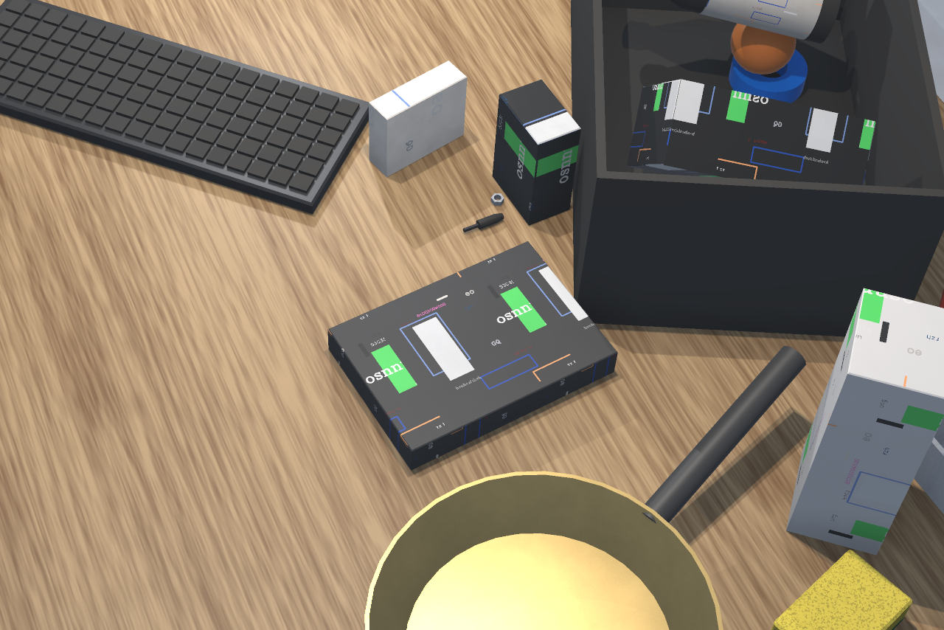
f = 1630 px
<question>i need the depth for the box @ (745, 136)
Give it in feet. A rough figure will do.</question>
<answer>About 4 feet.</answer>
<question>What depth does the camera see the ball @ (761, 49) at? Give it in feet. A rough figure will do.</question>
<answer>About 5 feet.</answer>
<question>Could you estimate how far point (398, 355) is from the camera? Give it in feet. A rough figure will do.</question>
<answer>About 4 feet.</answer>
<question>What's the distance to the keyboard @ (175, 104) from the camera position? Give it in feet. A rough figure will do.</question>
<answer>About 5 feet.</answer>
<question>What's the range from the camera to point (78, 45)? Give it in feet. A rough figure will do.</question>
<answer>About 5 feet.</answer>
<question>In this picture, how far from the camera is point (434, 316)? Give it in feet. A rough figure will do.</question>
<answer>About 4 feet.</answer>
